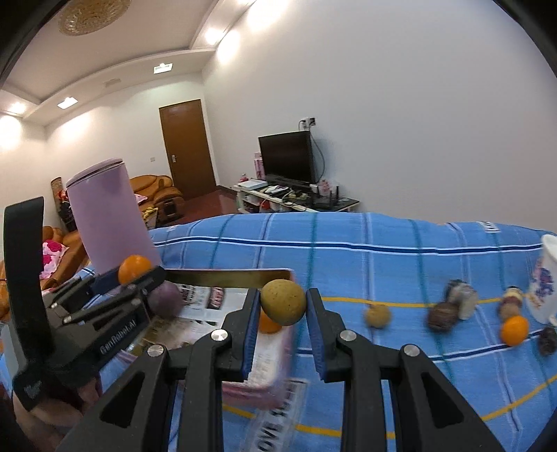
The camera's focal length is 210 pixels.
(1) camera to the spot at pixel (172, 286) distance pls
[millimetres]
Solution: Approx. 246 mm.
(2) Where along the depth axis is the spot at pixel (371, 191), counting from the camera? [millimetres]
Solution: Approx. 1373 mm.
(3) Guess how far the spot at pixel (256, 73) is from the lens. [millimetres]
Solution: Approx. 1865 mm.
(4) Distance between the spot at pixel (378, 196) and the spot at pixel (371, 191) please
[millimetres]
Solution: Approx. 70 mm.
(5) the spot at pixel (132, 307) or the spot at pixel (389, 268) nearer to camera
Solution: The spot at pixel (132, 307).
(6) Is the distance from the camera to the spot at pixel (378, 196) greater than the distance to the spot at pixel (251, 405)? Answer yes or no.
Solution: Yes.
